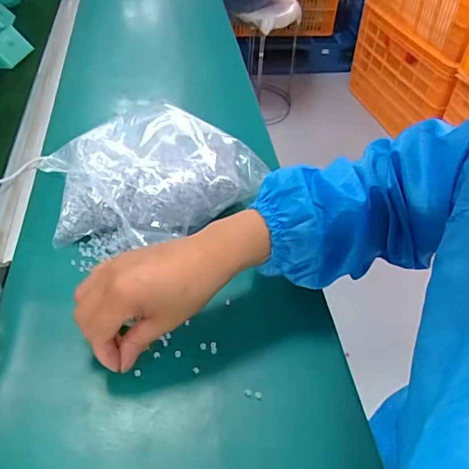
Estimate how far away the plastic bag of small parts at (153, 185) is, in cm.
50.9
